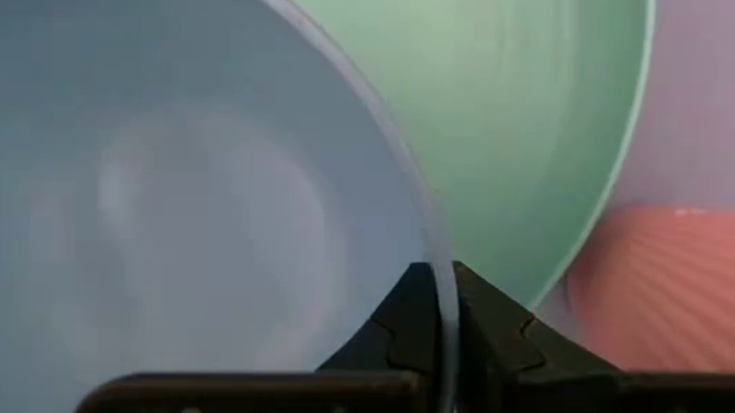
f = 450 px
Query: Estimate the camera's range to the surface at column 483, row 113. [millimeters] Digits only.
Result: 156
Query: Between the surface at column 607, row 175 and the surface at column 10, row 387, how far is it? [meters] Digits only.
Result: 0.192
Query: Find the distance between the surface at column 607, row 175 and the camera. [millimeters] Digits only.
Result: 145
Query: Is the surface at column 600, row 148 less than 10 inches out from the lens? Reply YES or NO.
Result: YES
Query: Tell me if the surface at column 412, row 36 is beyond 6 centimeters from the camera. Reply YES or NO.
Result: YES
